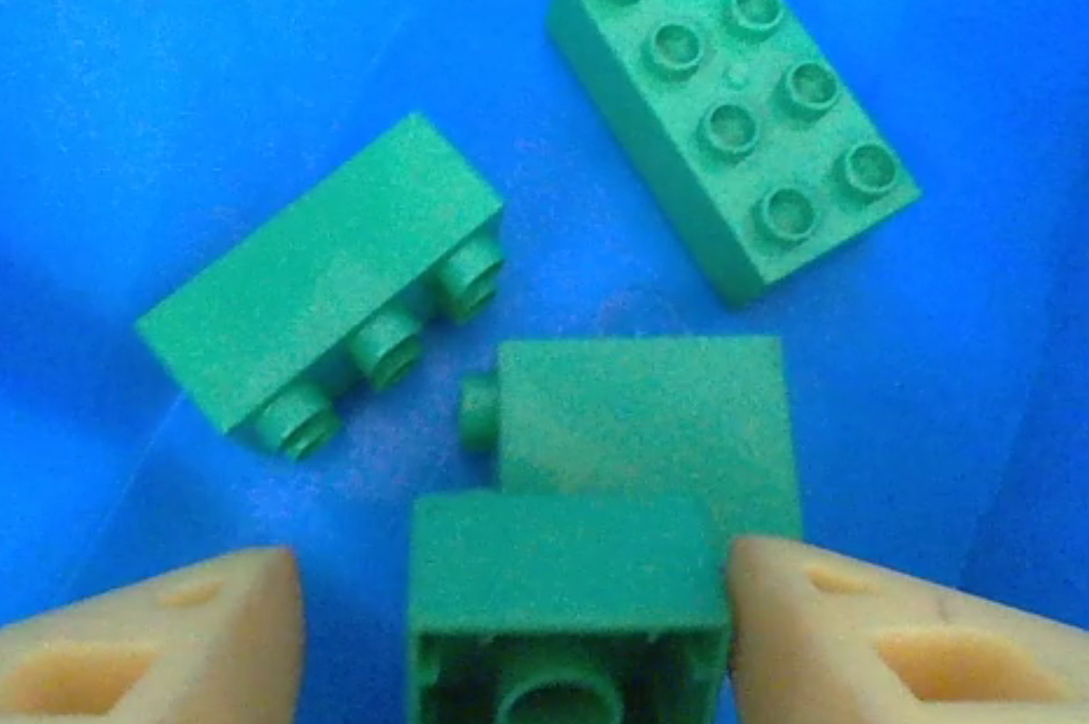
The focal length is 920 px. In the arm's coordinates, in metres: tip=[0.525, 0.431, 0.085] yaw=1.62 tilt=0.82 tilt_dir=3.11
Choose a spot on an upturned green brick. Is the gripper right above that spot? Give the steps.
Upturned green brick: pixel (571, 673)
Going straight down, the gripper lands at: (515, 586)
Gap right in the image ≈ 0.005 m
Gap up in the image ≈ -0.007 m
Image right, in the arm's axes = (cos(yaw), sin(yaw)) = (cos(1.62), sin(1.62)) = (-0.049, 0.999)
Image up, in the arm's axes = (-sin(yaw), cos(yaw)) = (-0.999, -0.049)
Move = gap right × image right + gap up × image up = 0.005 × (-0.049, 0.999) + (-0.007) × (-0.999, -0.049) = (0.007, 0.005) m
Target = tip + move = (0.525, 0.431) + (0.007, 0.005) = (0.532, 0.436) m
Length of the move = √(0.007² + 0.005²) = 0.009 m
Lined up (within 0.02 m)? 0.009 < 0.02, so yes
